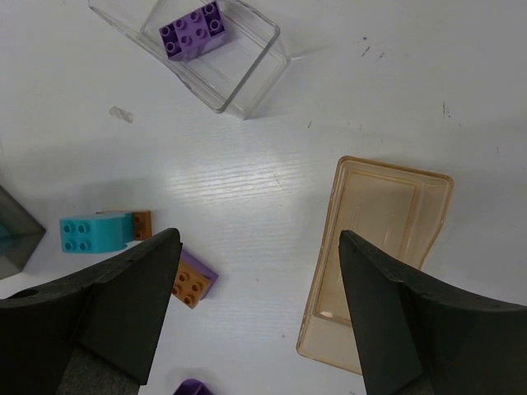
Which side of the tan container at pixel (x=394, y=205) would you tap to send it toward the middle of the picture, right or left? Right.
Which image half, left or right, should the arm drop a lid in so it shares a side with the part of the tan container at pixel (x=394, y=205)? Right.
